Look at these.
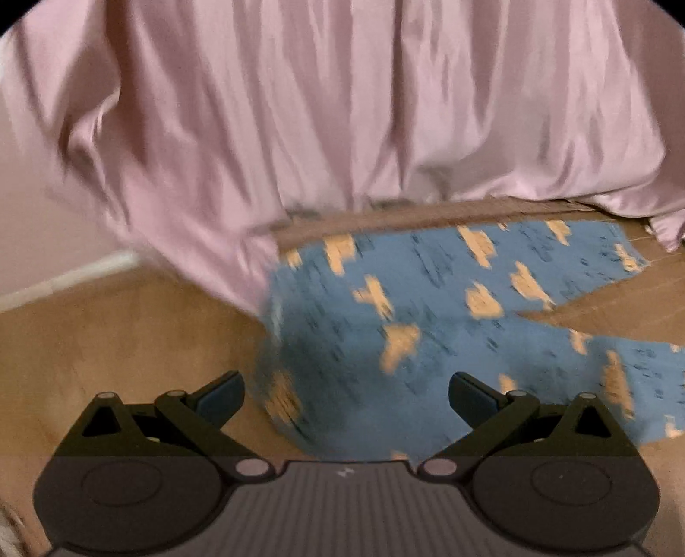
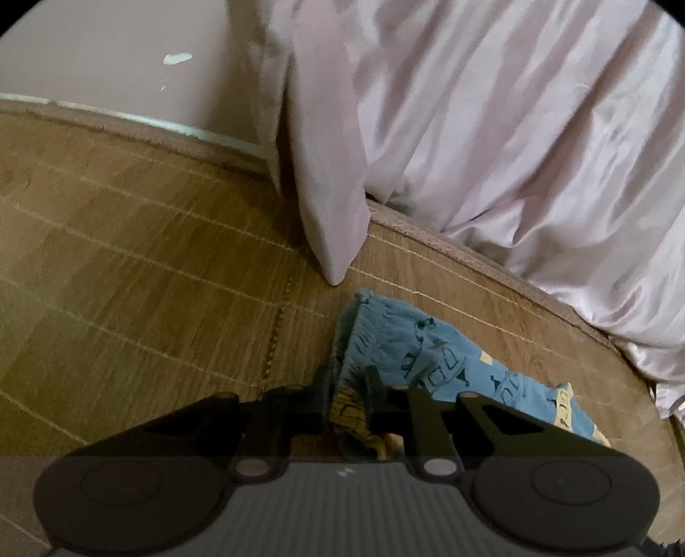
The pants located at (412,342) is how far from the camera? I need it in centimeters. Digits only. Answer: 19.9
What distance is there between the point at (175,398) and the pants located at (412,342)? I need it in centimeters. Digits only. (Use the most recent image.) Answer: 14.6
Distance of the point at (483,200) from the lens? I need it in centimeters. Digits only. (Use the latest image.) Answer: 40.3
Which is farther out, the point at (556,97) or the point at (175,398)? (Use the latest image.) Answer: point at (556,97)
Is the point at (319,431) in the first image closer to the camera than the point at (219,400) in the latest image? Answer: nope
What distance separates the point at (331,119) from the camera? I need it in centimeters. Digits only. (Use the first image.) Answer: 44.5
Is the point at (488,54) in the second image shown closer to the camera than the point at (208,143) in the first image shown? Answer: yep
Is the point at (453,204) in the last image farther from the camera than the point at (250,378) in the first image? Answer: yep
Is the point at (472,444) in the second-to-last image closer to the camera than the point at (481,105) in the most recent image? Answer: yep
